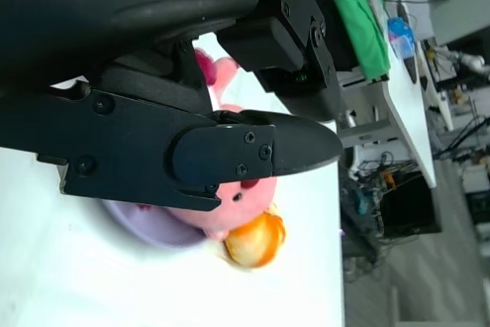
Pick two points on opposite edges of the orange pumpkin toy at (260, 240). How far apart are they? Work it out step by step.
Real span ≈ 7.5 cm
Endpoints: (230, 258), (284, 227)
Span in pixels = √((284 - 230)² + (258 - 227)²) = 62 px
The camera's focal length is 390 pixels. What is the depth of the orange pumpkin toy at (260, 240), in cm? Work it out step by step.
Distance = focal length · real span / span in pixels = 390 · 7.5 / 62 = 47.2 cm
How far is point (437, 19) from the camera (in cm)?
145.6
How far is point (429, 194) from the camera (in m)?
2.818
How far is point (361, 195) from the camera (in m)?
1.467
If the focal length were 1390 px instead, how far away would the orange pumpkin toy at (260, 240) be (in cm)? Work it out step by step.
Distance = focal length · real span / span in pixels = 1390 · 7.5 / 62 = 168.1 cm
